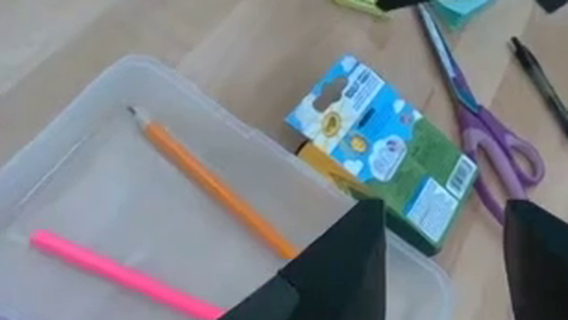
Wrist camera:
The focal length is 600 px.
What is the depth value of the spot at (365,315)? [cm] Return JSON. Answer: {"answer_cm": 8.1}
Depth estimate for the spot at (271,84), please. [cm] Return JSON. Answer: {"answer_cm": 37.0}
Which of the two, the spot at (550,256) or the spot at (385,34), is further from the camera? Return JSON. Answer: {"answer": "spot at (385,34)"}
